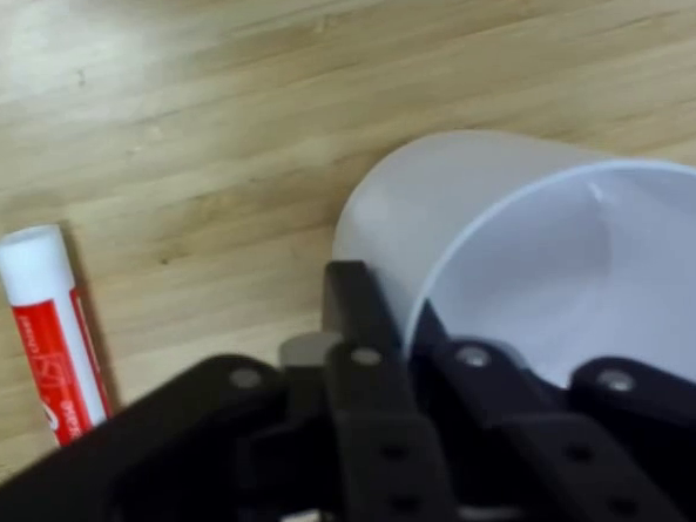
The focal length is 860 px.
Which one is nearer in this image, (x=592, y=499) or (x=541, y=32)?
(x=592, y=499)

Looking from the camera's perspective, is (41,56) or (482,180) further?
(41,56)

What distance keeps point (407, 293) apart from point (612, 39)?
0.120 metres

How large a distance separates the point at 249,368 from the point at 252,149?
0.121 meters

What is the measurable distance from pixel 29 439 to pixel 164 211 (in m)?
0.082

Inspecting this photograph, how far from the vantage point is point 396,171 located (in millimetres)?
216

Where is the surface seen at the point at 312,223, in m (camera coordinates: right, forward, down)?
(-0.010, 0.242, -0.011)

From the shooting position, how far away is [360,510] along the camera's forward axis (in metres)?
0.090

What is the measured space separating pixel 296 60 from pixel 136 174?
0.053 metres

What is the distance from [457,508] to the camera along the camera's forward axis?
9.4 cm

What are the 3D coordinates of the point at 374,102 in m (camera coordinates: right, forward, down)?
(0.007, 0.233, -0.043)

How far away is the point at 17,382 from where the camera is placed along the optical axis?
24.5 cm

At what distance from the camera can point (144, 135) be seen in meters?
0.228

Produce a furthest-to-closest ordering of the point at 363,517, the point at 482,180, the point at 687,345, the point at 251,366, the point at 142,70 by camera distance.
the point at 142,70, the point at 687,345, the point at 482,180, the point at 251,366, the point at 363,517

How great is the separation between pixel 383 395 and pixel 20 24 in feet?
0.505

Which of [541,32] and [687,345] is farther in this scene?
[541,32]

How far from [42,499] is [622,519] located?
61 millimetres

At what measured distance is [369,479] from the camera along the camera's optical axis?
0.314 feet

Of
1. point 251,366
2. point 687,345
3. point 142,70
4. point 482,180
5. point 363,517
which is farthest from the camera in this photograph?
point 142,70

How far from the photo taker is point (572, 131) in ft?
0.796

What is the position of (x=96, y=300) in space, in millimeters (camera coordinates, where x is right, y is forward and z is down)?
(-72, 240, 12)

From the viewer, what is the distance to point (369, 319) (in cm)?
14.4

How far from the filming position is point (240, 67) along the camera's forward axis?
226 millimetres
